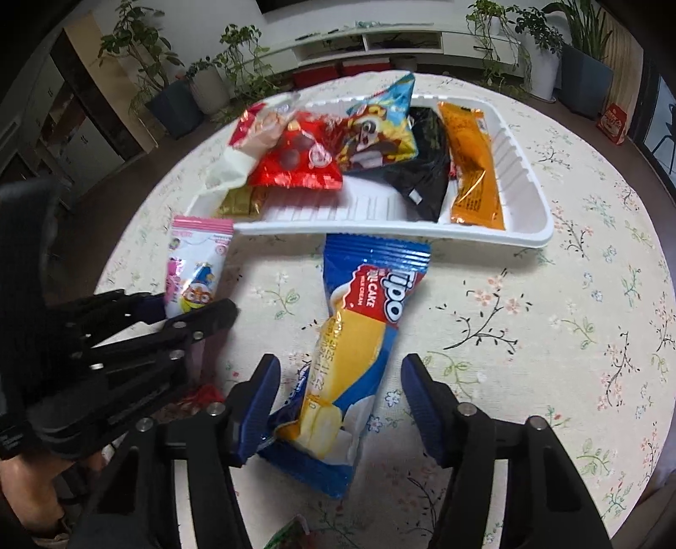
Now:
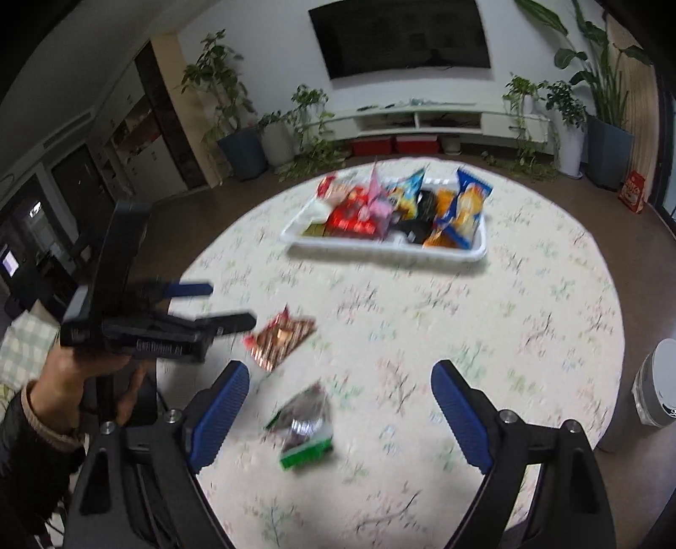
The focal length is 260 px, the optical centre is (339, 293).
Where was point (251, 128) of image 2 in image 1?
[179, 81]
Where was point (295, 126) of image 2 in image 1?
[226, 67]
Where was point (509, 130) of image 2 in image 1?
[473, 50]
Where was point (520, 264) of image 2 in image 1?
[583, 240]
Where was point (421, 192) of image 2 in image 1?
[412, 111]
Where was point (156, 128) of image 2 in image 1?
[81, 110]
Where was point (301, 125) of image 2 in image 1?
[233, 66]
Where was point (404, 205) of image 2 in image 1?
[391, 134]
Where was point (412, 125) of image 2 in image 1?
[360, 48]
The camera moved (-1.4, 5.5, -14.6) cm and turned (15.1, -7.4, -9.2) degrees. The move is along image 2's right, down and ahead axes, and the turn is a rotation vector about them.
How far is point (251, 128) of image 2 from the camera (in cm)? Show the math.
In image 1: (179, 81)
Lens distortion: too large to triangulate
Depth by eye ≈ 190.5 cm
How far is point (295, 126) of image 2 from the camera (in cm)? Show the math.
In image 1: (226, 67)
Lens distortion: too large to triangulate
Depth by eye ≈ 176.5 cm
